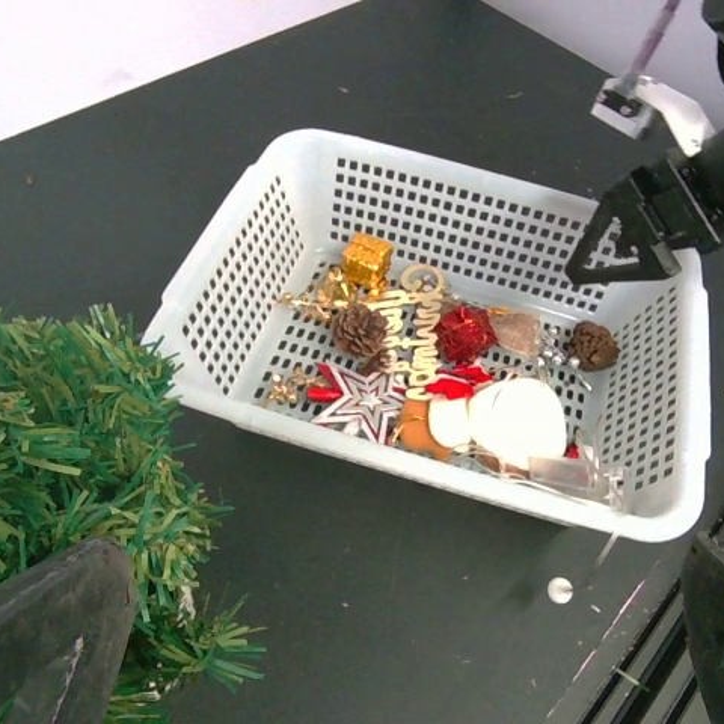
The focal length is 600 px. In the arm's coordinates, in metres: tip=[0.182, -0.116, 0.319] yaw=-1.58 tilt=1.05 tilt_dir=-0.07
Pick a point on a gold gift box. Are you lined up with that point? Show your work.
Gold gift box: pixel (368, 252)
Spot straight below the gripper: (349, 716)
Error right in the image ≈ -0.008 m, after correcting for the viewing angle (in raw pixels, the point is right of the landing spot)
Error up in the image ≈ 0.337 m
Image right, in the arm's axes = (cos(yaw), sin(yaw)) = (cos(-1.58), sin(-1.58)) = (-0.009, -1.000)
Image up, in the arm's axes = (-sin(yaw), cos(yaw)) = (1.000, -0.009)
Move = error right × image right + error up × image up = -0.008 × (-0.009, -1.000) + 0.337 × (1.000, -0.009) = (0.337, 0.005) m
New position = tip + move = (0.182, -0.116) + (0.337, 0.005) = (0.519, -0.111) m
Distance to move = √(0.337² + 0.005²) = 0.337 m
Lined up (within 0.02 m)? 0.337 ≥ 0.02, so no
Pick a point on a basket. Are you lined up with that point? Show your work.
Basket: pixel (500, 234)
Spot straight below the gripper: (349, 716)
Error right in the image ≈ 0.100 m
Error up in the image ≈ 0.348 m
Image right, in the arm's axes = (cos(yaw), sin(yaw)) = (cos(-1.58), sin(-1.58)) = (-0.009, -1.000)
Image up, in the arm's axes = (-sin(yaw), cos(yaw)) = (1.000, -0.009)
Move = error right × image right + error up × image up = 0.100 × (-0.009, -1.000) + 0.348 × (1.000, -0.009) = (0.347, -0.103) m
New position = tip + move = (0.182, -0.116) + (0.347, -0.103) = (0.529, -0.219) m
Distance to move = √(0.347² + (-0.103)²) = 0.362 m
Lined up (within 0.02 m)? 0.362 ≥ 0.02, so no
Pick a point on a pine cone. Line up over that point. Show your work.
Pine cone: pixel (359, 328)
Spot straight below the gripper: (349, 716)
Error right in the image ≈ -0.011 m
Error up in the image ≈ 0.255 m
Image right, in the arm's axes = (cos(yaw), sin(yaw)) = (cos(-1.58), sin(-1.58)) = (-0.009, -1.000)
Image up, in the arm's axes = (-sin(yaw), cos(yaw)) = (1.000, -0.009)
Move = error right × image right + error up × image up = -0.011 × (-0.009, -1.000) + 0.255 × (1.000, -0.009) = (0.255, 0.009) m
New position = tip + move = (0.182, -0.116) + (0.255, 0.009) = (0.437, -0.107) m
Distance to move = √(0.255² + 0.009²) = 0.255 m
Lined up to begin with (within 0.02 m)? 0.255 ≥ 0.02, so no
